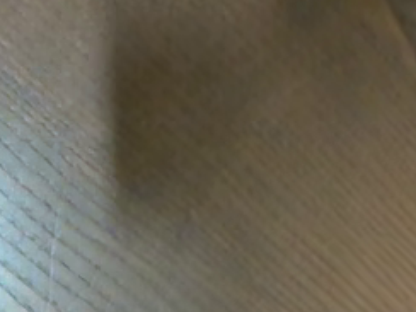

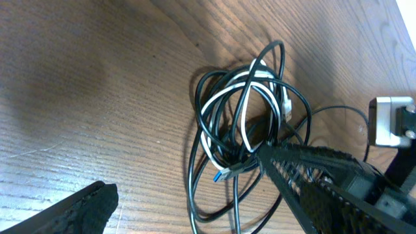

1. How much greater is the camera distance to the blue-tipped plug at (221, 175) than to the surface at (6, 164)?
8.6 cm
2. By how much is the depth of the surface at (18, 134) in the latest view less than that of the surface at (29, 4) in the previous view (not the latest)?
7.3 cm
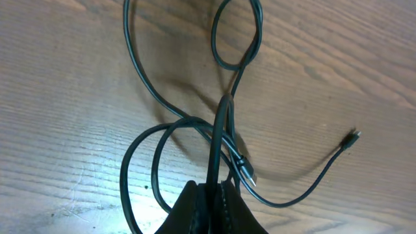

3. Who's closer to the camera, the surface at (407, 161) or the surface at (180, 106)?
the surface at (180, 106)
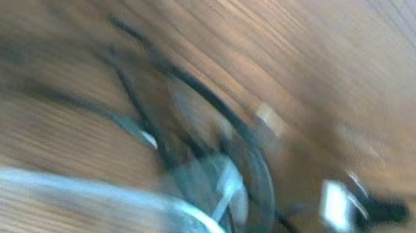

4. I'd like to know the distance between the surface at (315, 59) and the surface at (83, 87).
23.2 cm
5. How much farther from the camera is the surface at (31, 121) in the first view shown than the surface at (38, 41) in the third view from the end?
7.6 cm
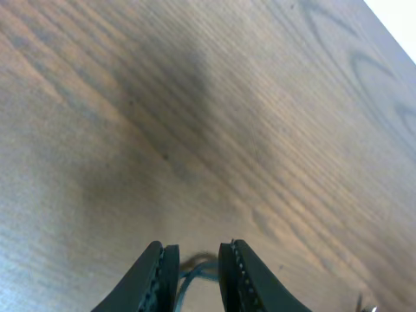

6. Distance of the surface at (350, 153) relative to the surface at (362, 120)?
4.8 cm
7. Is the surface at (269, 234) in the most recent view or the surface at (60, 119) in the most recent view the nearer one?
the surface at (60, 119) in the most recent view
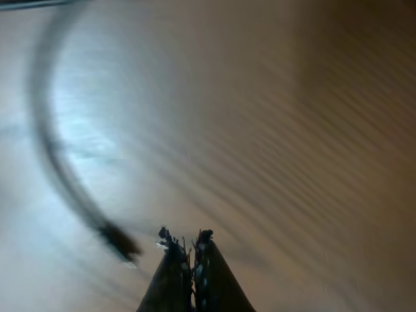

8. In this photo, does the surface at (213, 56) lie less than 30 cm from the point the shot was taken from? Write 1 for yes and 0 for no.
1
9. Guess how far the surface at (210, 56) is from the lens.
17.2 cm
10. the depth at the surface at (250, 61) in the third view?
23.6 cm
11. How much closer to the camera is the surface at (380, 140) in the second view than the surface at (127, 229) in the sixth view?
4.6 cm
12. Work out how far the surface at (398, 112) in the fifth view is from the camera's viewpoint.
37.8 cm
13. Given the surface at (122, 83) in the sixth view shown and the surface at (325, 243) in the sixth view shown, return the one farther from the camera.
the surface at (325, 243) in the sixth view shown
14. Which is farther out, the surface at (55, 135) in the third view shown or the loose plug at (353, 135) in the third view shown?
the loose plug at (353, 135) in the third view shown
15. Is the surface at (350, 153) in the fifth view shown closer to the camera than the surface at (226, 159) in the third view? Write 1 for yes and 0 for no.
0
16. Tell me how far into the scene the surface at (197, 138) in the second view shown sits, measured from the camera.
19.4 cm
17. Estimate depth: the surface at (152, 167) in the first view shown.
20.9 cm
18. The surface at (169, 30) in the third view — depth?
21.2 cm
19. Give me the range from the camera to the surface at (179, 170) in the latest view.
19.8 cm
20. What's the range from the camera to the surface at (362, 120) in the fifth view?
33.4 cm
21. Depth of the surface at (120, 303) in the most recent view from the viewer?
24.1 cm
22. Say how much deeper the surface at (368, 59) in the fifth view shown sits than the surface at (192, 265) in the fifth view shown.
15.9 cm
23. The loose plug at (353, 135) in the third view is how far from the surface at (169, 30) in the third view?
27.1 cm
